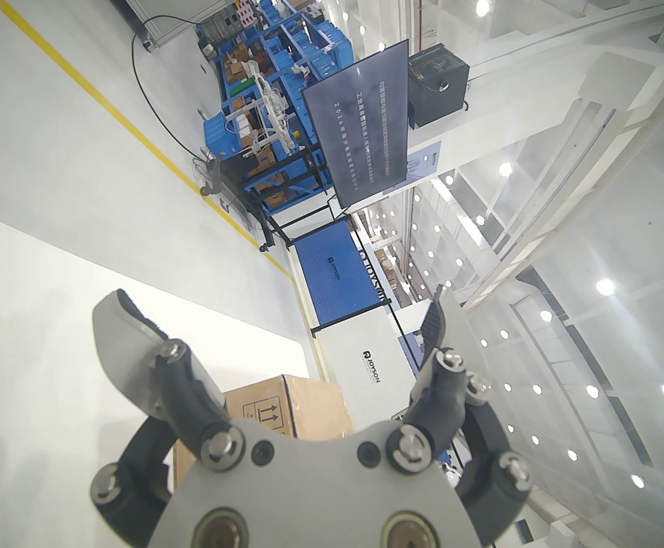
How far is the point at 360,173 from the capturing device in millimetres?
2470

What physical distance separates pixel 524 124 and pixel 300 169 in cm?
318.8

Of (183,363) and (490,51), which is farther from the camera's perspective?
(490,51)

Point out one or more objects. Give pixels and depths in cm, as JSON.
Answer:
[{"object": "box", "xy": [289, 409], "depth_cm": 27.2}, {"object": "dark screen", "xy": [363, 129], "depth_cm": 207.8}]

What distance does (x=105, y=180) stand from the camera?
44.92 inches

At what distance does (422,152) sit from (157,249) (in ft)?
10.858

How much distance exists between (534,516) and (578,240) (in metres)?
5.506

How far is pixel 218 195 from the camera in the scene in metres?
2.283

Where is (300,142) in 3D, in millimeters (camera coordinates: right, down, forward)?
(-209, -1619, 2928)

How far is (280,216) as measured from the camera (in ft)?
11.497

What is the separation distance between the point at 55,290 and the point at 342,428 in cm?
45.0

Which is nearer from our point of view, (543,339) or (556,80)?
(556,80)

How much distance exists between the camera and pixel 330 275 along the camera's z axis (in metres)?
3.650

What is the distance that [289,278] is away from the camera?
3438mm

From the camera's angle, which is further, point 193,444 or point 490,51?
point 490,51

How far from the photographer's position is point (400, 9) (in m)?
3.592

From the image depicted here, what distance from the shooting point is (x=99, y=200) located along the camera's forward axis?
1.071 meters

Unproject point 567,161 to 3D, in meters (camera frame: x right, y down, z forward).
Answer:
(3.758, -1.761, 3.440)
